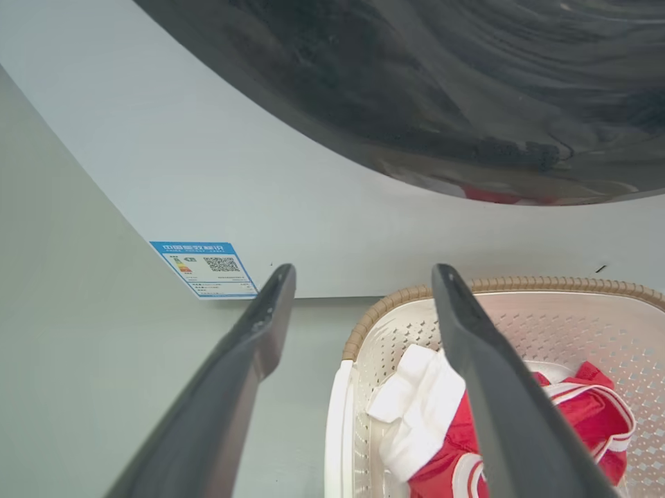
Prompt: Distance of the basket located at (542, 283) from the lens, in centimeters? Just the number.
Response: 25.5

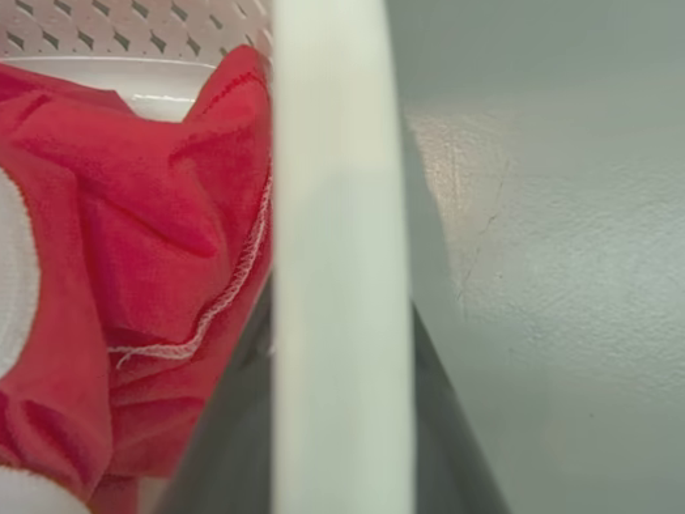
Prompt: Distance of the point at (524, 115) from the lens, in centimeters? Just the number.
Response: 18.1

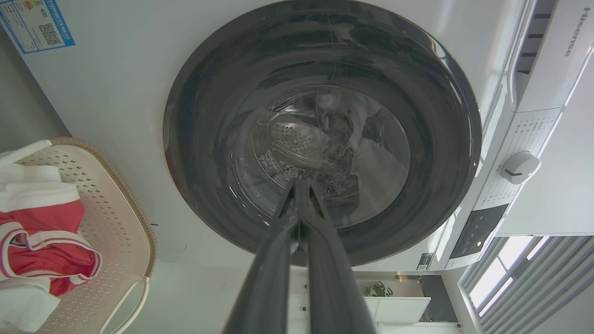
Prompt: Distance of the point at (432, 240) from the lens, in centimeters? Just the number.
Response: 46.9

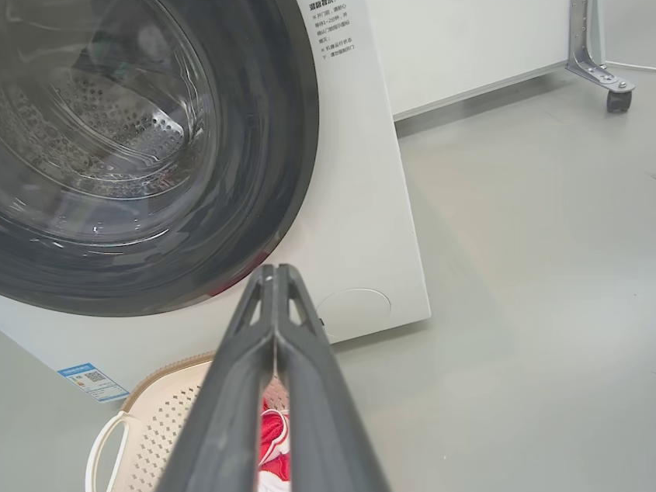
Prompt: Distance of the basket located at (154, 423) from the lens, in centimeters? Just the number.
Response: 49.4

